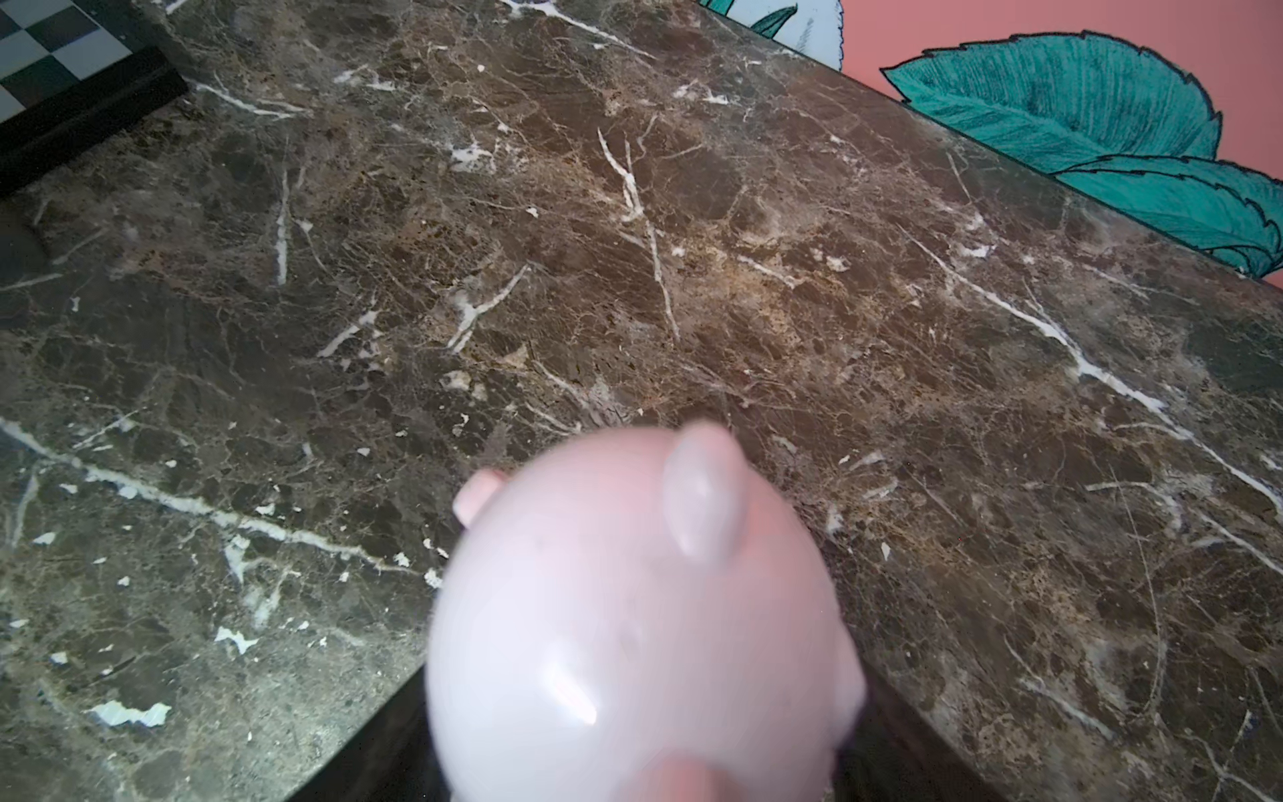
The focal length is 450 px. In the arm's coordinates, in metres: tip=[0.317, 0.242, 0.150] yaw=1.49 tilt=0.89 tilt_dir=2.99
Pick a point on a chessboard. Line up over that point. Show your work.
Chessboard: pixel (113, 62)
Where the gripper would land: (611, 646)
Gap right in the image ≈ -0.318 m
Gap up in the image ≈ 0.302 m
Image right, in the arm's axes = (cos(yaw), sin(yaw)) = (cos(1.49), sin(1.49)) = (0.081, 0.997)
Image up, in the arm's axes = (-sin(yaw), cos(yaw)) = (-0.997, 0.081)
Move = gap right × image right + gap up × image up = -0.318 × (0.081, 0.997) + 0.302 × (-0.997, 0.081) = (-0.327, -0.293) m
Target = tip + move = (0.317, 0.242) + (-0.327, -0.293) = (-0.010, -0.051) m
Length of the move = √((-0.327)² + (-0.293)²) = 0.439 m
Already lined up (within 0.02 m)? 0.439 ≥ 0.02, so no
